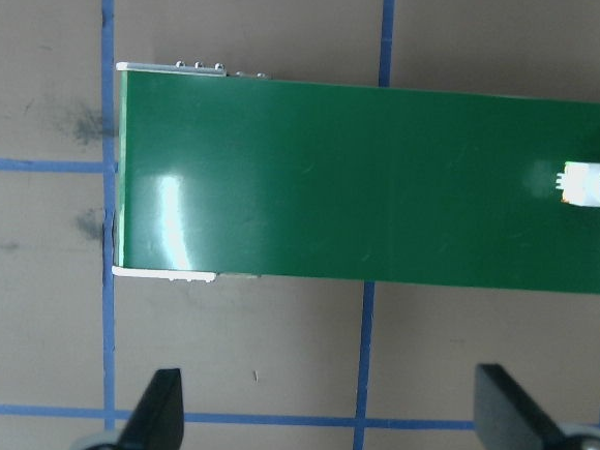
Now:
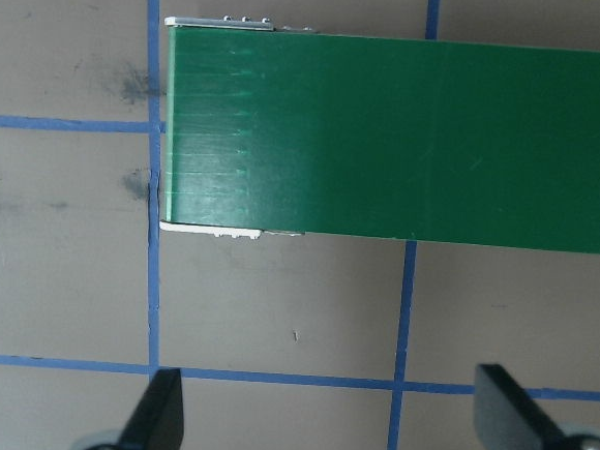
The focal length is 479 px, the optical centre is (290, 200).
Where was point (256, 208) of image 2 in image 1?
[211, 251]
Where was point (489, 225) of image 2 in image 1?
[442, 265]
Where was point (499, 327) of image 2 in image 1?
[456, 361]
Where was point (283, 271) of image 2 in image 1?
[242, 311]
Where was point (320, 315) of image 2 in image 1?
[279, 354]
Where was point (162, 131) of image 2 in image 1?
[117, 172]
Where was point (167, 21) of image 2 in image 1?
[118, 66]
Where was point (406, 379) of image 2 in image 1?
[367, 415]
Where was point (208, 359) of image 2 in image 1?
hidden
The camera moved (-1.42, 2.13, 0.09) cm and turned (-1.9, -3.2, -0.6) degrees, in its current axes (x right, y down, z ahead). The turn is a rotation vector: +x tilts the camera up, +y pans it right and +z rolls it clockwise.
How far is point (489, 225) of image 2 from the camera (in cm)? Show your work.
In image 1: (442, 265)
Lens distortion: small
With the camera's turn undone = (442, 265) rotated by (1.9, 3.2, 0.6) degrees = (471, 252)
Disparity in y = 252 - 225 = 27 px
Pixels from centre = 252 - 200 = 52 px
Depth = (focal length * move down - pixels from centre * move ahead) / disparity = (479 * 2.13 - 52 * 0.09) / 27 = (1020.27 - 4.68) / 27 = 1015.59 / 27 = 37.6 cm
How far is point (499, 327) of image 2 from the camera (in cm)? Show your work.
In image 1: (456, 361)
Lens distortion: small
With the camera's turn undone = (456, 361) rotated by (1.9, 3.2, 0.6) degrees = (483, 349)
Disparity in y = 349 - 327 = 22 px
Pixels from centre = 349 - 200 = 149 px
Depth = (focal length * move down - pixels from centre * move ahead) / disparity = (479 * 2.13 - 149 * 0.09) / 22 = (1020.27 - 13.41) / 22 = 1006.86 / 22 = 45.8 cm
